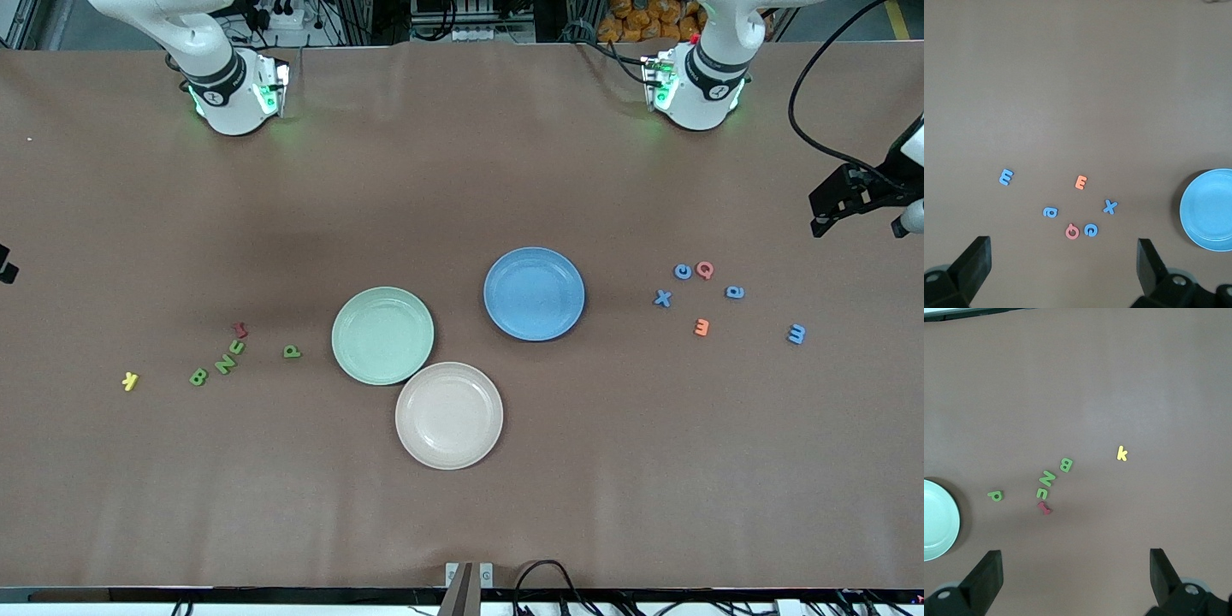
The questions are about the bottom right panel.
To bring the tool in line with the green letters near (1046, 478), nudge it left.
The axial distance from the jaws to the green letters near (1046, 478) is 43.7 cm.
